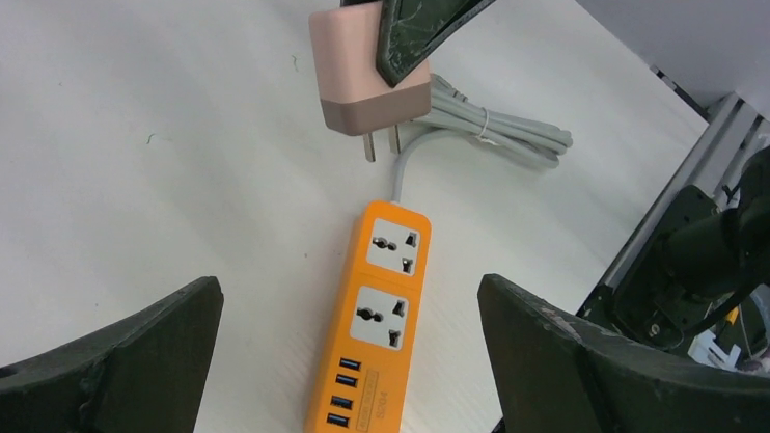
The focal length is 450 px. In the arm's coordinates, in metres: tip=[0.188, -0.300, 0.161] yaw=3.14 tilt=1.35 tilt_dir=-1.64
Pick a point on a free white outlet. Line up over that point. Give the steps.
Free white outlet: pixel (380, 307)
Where the gripper would land: (288, 362)
Offset right in the image ≈ 0.052 m
Offset up in the image ≈ 0.030 m
Image right, in the arm's axes = (cos(yaw), sin(yaw)) = (cos(3.14), sin(3.14)) = (-1.000, 0.002)
Image up, in the arm's axes = (-sin(yaw), cos(yaw)) = (-0.002, -1.000)
Move = offset right · image right + offset up · image up = 0.052 · (-1.000, 0.002) + 0.030 · (-0.002, -1.000) = (-0.052, -0.030) m
Target = tip + move = (0.188, -0.300) + (-0.052, -0.030) = (0.136, -0.330) m
Distance to move = √((-0.052)² + (-0.030)²) = 0.060 m
Lined up before moving (within 0.02 m)? 0.060 ≥ 0.02, so no
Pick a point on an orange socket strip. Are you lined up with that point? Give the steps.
Orange socket strip: pixel (356, 408)
Where the gripper would land: (288, 362)
Offset right in the image ≈ 0.036 m
Offset up in the image ≈ -0.029 m
Image right, in the arm's axes = (cos(yaw), sin(yaw)) = (cos(3.14), sin(3.14)) = (-1.000, 0.002)
Image up, in the arm's axes = (-sin(yaw), cos(yaw)) = (-0.002, -1.000)
Move = offset right · image right + offset up · image up = 0.036 · (-1.000, 0.002) + (-0.029) · (-0.002, -1.000) = (-0.036, 0.029) m
Target = tip + move = (0.188, -0.300) + (-0.036, 0.029) = (0.152, -0.271) m
Distance to move = √((-0.036)² + 0.029²) = 0.046 m
Lined up (within 0.02 m)? 0.046 ≥ 0.02, so no
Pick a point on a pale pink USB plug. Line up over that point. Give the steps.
Pale pink USB plug: pixel (365, 107)
Where the gripper would land: (288, 362)
Offset right in the image ≈ 0.003 m
Offset up in the image ≈ 0.064 m
Image right, in the arm's axes = (cos(yaw), sin(yaw)) = (cos(3.14), sin(3.14)) = (-1.000, 0.002)
Image up, in the arm's axes = (-sin(yaw), cos(yaw)) = (-0.002, -1.000)
Move = offset right · image right + offset up · image up = 0.003 · (-1.000, 0.002) + 0.064 · (-0.002, -1.000) = (-0.003, -0.064) m
Target = tip + move = (0.188, -0.300) + (-0.003, -0.064) = (0.185, -0.364) m
Distance to move = √((-0.003)² + (-0.064)²) = 0.064 m
Lined up before moving (within 0.02 m)? 0.064 ≥ 0.02, so no
